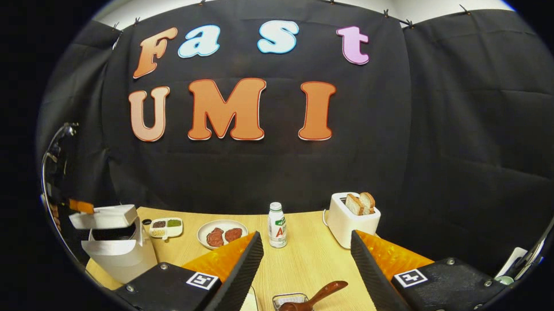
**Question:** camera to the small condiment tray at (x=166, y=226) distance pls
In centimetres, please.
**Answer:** 63.6 centimetres.

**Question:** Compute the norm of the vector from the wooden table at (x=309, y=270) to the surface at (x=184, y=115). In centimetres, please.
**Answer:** 87.7 centimetres.

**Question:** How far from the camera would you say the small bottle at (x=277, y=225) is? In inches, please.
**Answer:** 20.7 inches.

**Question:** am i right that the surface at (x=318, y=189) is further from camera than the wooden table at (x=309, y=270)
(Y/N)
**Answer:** Y.

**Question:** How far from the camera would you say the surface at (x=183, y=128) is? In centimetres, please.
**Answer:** 80.6 centimetres.

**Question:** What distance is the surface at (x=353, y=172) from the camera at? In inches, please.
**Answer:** 34.4 inches.

